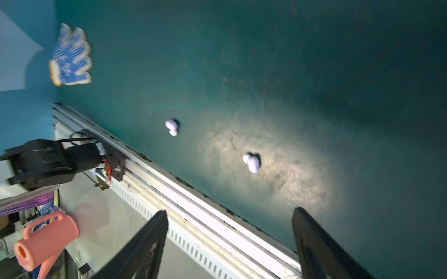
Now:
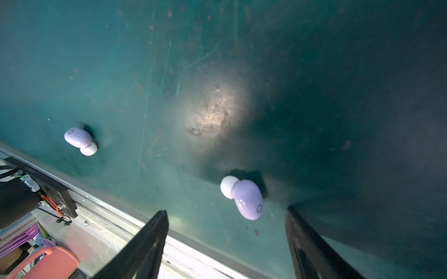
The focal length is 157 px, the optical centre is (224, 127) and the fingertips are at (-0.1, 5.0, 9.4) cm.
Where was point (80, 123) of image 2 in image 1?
[174, 118]
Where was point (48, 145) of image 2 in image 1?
[136, 126]
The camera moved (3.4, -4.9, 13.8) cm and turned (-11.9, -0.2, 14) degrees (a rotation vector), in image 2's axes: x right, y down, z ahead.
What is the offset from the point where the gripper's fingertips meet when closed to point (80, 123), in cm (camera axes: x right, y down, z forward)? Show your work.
Match in image 1: (174, 118)
Lens distortion: small
Without the rotation = (174, 118) rotated by (11.9, 0.2, -14) degrees = (169, 98)
Shift in x = 169 - 80 = 89 px
Pixels from centre = 169 - 224 = -55 px
Depth = (focal length · move right - pixels from centre · move ahead) / shift = (157 · 3.4 - (-55) · 13.8) / 89 = (533.8 - (-759)) / 89 = 1292.8 / 89 = 14.5 cm
Right of the camera = (x - centre x) · depth / focal length = (80 - 224) · 14.5 / 157 = -13.3 cm
Down from the camera = (y - centre y) · depth / focal length = (123 - 127) · 14.5 / 157 = -0.4 cm
Offset = (right, down, depth) - fingertips = (-13.3, -0.4, 14.5) - (-0.1, 5.0, 9.4) = (-13.2, -5.4, 5.1) cm
Between the fingers? no
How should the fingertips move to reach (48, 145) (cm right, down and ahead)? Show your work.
Match in image 1: (136, 126)
Lens distortion: small
Without the rotation = (136, 126) rotated by (11.9, 0.2, -14) degrees = (134, 115)
Shift in x = 134 - 48 = 86 px
Pixels from centre = 134 - 224 = -90 px
Depth = (focal length · move right - pixels from centre · move ahead) / shift = (157 · 3.4 - (-90) · 13.8) / 86 = (533.8 - (-1242)) / 86 = 1775.8 / 86 = 20.6 cm
Right of the camera ≈ -23.2 cm
Down from the camera ≈ 2.2 cm
Offset = (right, down, depth) - fingertips = (-23.2, 2.2, 20.6) - (-0.1, 5.0, 9.4) = (-23.1, -2.8, 11.2) cm
Between the fingers? no
